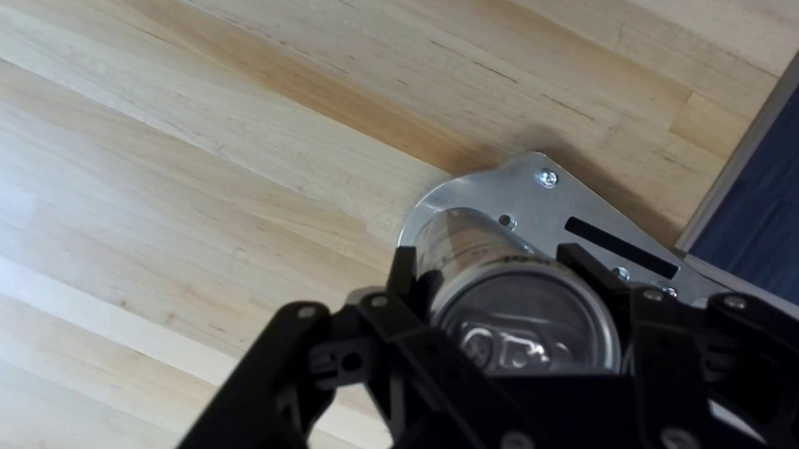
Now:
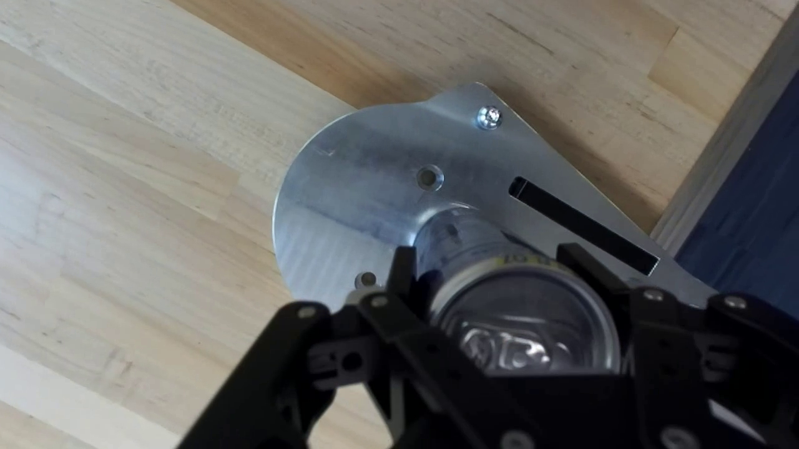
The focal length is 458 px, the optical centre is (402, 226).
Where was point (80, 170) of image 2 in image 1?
[256, 230]
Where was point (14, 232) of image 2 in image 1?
[216, 274]
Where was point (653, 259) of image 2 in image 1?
[674, 268]
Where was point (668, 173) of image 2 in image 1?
[686, 200]
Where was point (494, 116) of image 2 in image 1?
[553, 179]
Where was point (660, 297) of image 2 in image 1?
on the gripper
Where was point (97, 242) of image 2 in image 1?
[271, 278]
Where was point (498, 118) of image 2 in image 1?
[555, 180]
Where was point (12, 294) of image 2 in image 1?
[218, 316]
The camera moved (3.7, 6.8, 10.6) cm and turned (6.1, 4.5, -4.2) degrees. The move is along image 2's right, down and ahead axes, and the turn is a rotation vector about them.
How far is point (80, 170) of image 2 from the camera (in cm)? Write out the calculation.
Same point in image 1: (256, 230)
Lens distortion: small
With the camera's turn undone = (256, 230) rotated by (-6.1, -4.5, 4.2) degrees = (213, 267)
Disparity in x = 213 − 80 = 133 px
Pixels from centre = 213 − 402 = -189 px
Depth = (focal length × move right − pixels from centre × move ahead) ÷ disparity = (458 × 3.7 − (-189) × 10.6) ÷ 133 = (1694.6 − (-2003.4)) ÷ 133 = 3698 ÷ 133 = 27.8 cm
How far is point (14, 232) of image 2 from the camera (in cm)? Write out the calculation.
Same point in image 1: (216, 274)
Lens distortion: small
With the camera's turn undone = (216, 274) rotated by (-6.1, -4.5, 4.2) degrees = (164, 311)
Disparity in x = 164 − 14 = 150 px
Pixels from centre = 164 − 402 = -238 px
Depth = (focal length × move right − pixels from centre × move ahead) ÷ disparity = (458 × 3.7 − (-238) × 10.6) ÷ 150 = (1694.6 − (-2522.8)) ÷ 150 = 4217.4 ÷ 150 = 28.1 cm
